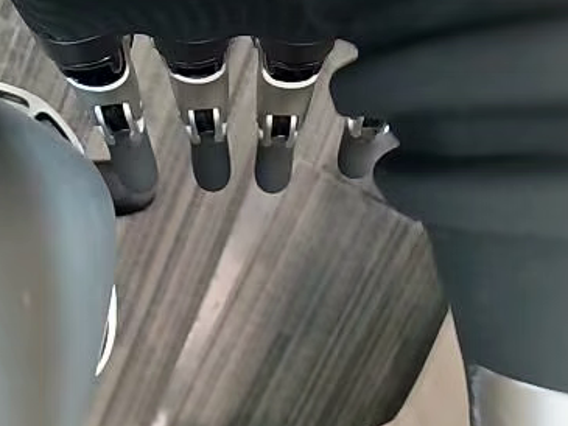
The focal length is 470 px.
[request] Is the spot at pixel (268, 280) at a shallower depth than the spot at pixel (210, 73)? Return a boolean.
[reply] False
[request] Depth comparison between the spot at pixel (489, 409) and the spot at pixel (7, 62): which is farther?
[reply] spot at pixel (7, 62)
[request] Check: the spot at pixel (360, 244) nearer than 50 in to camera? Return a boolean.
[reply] True
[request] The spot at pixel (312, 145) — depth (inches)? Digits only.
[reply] 23.2
